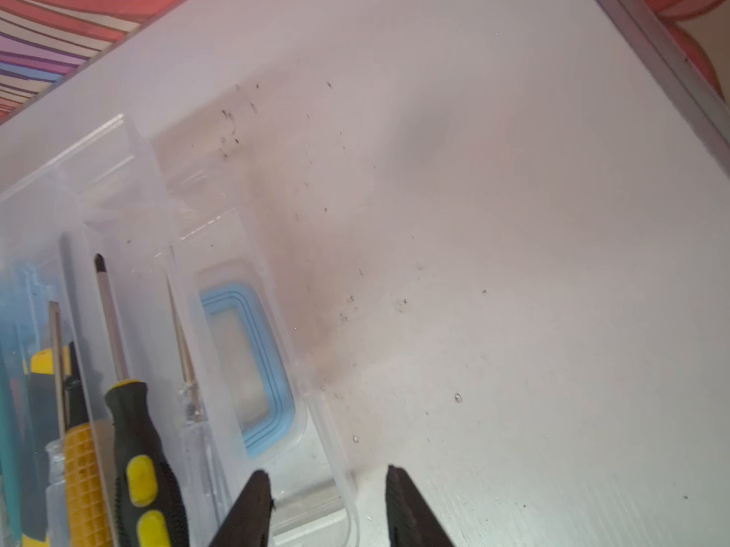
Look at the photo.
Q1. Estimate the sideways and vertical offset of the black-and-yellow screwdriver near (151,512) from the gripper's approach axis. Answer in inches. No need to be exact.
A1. Left 3 in, then down 2 in.

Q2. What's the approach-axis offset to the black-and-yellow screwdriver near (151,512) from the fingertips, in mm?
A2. 25 mm.

